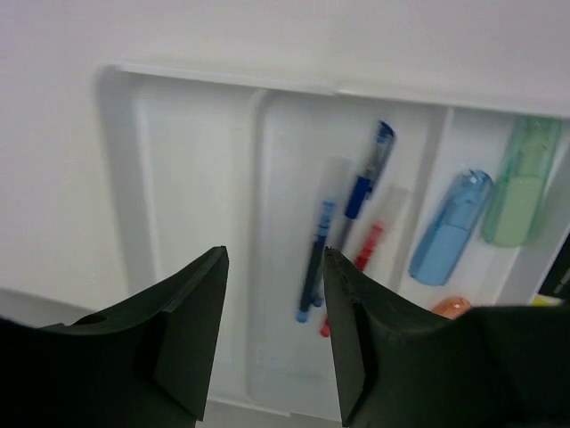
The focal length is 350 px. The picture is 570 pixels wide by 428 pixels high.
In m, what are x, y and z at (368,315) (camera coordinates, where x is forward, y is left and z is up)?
(0.077, -0.018, -0.022)

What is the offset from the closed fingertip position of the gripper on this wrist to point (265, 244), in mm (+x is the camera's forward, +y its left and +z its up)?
(117, 10, -5)

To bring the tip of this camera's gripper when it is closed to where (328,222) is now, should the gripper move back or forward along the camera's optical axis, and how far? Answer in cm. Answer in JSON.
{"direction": "forward", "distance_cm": 9.6}

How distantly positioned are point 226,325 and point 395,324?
268mm

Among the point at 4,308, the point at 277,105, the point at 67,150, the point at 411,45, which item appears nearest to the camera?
the point at 411,45

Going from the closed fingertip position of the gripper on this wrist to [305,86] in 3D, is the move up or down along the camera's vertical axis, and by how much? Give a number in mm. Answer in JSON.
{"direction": "up", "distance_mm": 82}

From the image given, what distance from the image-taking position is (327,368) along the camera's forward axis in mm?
316

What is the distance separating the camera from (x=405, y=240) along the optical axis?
0.796 ft

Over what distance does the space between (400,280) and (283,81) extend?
166mm

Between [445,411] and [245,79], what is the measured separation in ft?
0.549

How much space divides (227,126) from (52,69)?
12.8 centimetres

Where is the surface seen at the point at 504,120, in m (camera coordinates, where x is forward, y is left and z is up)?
(0.199, -0.125, 0.054)

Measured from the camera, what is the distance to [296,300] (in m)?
0.286

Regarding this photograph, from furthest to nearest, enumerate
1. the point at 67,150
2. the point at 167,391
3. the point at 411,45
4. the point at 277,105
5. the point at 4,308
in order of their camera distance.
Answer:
the point at 4,308 > the point at 67,150 > the point at 277,105 > the point at 411,45 > the point at 167,391

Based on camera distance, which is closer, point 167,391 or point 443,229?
point 167,391

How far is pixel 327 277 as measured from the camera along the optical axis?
134 millimetres

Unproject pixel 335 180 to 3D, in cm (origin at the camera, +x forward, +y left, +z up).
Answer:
(23.3, -3.1, 2.3)

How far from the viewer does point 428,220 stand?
233 mm

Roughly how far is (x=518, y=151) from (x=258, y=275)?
195 millimetres

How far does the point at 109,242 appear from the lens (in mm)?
296

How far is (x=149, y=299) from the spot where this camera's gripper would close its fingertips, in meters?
0.066

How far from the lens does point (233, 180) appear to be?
24.9 centimetres

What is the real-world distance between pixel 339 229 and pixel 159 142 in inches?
5.56

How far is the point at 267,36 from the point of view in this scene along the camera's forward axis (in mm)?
204

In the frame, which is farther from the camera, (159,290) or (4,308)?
(4,308)

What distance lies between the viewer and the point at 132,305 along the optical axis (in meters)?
0.087
